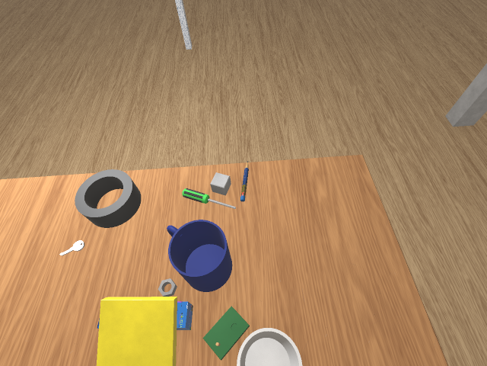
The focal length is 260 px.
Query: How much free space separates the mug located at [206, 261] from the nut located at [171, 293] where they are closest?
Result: 2 cm
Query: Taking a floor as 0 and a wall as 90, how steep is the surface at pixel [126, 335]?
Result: 25°
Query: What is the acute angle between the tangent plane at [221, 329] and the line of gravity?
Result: 90°
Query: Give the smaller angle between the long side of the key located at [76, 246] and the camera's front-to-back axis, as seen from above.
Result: 73°
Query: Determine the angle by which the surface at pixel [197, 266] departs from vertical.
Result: 90°
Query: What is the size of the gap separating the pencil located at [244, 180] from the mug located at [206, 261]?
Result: 10 cm
